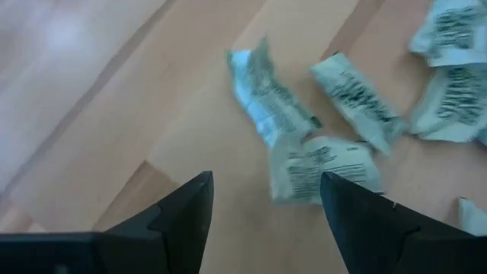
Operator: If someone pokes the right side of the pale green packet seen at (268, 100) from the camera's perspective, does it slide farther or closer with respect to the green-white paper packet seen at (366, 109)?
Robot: farther
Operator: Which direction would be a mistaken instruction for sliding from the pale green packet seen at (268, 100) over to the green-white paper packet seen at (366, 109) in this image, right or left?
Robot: left
